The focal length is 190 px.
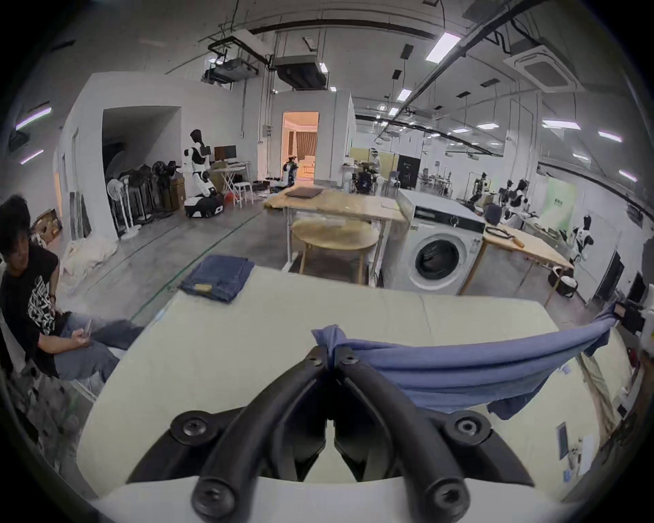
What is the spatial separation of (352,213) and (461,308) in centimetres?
84.2

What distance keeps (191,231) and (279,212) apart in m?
1.548

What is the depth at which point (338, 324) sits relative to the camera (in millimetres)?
636

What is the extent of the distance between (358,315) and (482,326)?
560mm

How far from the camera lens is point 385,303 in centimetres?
74.6

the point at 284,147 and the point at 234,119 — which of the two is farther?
the point at 284,147

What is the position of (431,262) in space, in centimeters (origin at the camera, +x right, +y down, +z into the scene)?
(78.2, 0.5, 133.3)

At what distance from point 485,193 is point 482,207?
0.479m

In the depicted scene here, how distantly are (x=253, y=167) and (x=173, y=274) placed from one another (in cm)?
454.2

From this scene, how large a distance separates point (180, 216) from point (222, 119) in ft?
9.996

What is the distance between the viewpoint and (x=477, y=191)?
4.894 meters

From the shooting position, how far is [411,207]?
1165 millimetres

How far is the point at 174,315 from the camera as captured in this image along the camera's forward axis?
1.749 ft

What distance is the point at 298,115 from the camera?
4968mm

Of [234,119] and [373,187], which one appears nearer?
[373,187]

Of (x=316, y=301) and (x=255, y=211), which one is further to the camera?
(x=255, y=211)

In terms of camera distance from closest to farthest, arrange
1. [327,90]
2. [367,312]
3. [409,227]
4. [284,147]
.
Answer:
[367,312] → [409,227] → [327,90] → [284,147]

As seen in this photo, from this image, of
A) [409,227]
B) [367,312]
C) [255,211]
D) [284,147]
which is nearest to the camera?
[367,312]

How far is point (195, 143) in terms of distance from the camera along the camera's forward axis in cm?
235.4

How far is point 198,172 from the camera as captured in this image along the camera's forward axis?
263.2 cm

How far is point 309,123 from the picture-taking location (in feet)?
17.057

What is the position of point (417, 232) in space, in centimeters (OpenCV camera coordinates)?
(59.7, -19.7, 118.7)

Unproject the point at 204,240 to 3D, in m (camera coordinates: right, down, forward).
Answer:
(-1.657, -0.290, 2.270)
